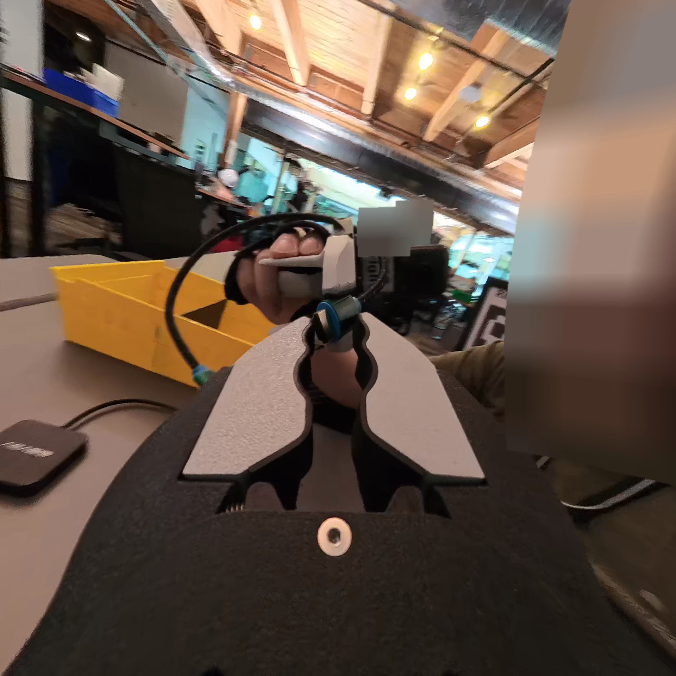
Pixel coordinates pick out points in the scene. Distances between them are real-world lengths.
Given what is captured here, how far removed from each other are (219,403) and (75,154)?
321.0 centimetres

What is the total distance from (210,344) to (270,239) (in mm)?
213

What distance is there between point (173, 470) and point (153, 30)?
26.313 feet

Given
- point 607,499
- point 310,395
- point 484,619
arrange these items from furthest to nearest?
point 310,395
point 607,499
point 484,619

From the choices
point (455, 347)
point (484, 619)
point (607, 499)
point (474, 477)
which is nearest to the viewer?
point (484, 619)

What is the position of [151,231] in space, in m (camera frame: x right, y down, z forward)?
(-0.862, -0.491, 1.312)

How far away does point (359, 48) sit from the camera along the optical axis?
405.4 cm

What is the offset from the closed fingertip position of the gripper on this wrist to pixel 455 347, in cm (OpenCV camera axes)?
(35.0, 3.7, 69.9)

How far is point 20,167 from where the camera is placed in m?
3.97

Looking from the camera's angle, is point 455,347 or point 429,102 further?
point 429,102

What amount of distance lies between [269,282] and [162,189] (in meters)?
1.52

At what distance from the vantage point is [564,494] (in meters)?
0.27

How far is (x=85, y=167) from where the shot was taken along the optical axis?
2232 millimetres

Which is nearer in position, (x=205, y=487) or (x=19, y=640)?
(x=205, y=487)

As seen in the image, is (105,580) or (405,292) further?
(405,292)

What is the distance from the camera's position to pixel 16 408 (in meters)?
0.28

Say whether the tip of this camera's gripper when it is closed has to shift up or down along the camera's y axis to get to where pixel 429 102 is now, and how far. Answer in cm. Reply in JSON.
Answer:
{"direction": "up", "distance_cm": 382.9}

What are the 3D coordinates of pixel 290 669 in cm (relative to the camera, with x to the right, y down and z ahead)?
(-0.6, 4.3, 3.7)

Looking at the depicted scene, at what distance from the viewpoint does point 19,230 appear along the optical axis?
8.409 feet

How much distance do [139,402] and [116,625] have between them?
36.3 cm

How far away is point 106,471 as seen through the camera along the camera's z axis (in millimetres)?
258

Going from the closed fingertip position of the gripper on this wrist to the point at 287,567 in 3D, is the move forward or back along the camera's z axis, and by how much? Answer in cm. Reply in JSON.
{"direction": "back", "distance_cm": 9.8}

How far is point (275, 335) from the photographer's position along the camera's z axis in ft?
0.36

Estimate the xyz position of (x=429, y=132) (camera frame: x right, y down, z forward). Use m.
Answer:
(1.568, -3.539, 4.885)

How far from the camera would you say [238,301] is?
238 millimetres

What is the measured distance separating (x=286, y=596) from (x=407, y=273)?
0.25 m

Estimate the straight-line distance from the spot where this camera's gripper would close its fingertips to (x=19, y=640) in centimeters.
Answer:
25.2
